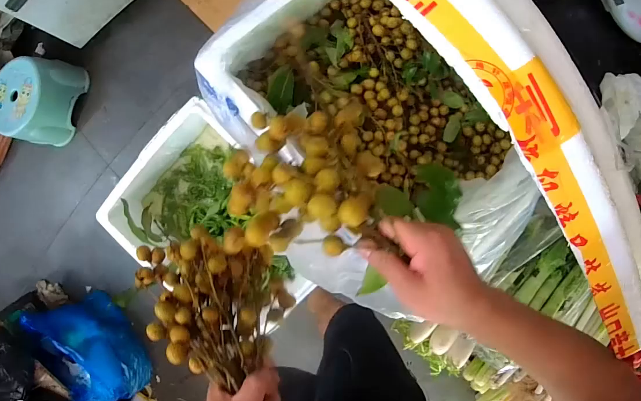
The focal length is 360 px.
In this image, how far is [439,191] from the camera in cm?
43.0

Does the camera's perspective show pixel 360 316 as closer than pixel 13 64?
Yes

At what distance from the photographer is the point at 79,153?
1137 millimetres

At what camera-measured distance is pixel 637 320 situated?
0.745ft

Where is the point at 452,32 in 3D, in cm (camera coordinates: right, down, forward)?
(7.8, -10.2, 18.6)

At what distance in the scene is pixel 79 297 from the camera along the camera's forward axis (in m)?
1.180

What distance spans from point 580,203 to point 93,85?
4.714 ft

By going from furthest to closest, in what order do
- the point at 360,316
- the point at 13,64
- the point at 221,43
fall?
the point at 13,64 → the point at 360,316 → the point at 221,43

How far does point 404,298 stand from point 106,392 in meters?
1.090

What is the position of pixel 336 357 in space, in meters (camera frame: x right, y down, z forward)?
(0.034, 0.316, 0.672)

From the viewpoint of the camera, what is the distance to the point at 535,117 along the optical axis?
0.634ft

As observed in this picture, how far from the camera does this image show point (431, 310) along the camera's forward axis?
299 mm

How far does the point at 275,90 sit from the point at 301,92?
0.173ft

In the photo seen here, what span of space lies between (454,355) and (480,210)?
63.3 cm

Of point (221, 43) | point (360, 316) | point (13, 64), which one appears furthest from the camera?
point (13, 64)

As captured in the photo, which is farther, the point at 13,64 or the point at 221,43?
the point at 13,64

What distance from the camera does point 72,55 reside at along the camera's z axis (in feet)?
3.377

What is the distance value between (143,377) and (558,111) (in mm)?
1473

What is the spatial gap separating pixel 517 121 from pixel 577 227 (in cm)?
9.9

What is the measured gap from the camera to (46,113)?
909 millimetres

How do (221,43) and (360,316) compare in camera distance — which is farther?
(360,316)

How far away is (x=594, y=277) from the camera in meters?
0.228

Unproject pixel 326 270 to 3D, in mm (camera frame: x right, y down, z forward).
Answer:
(11, 116, 591)
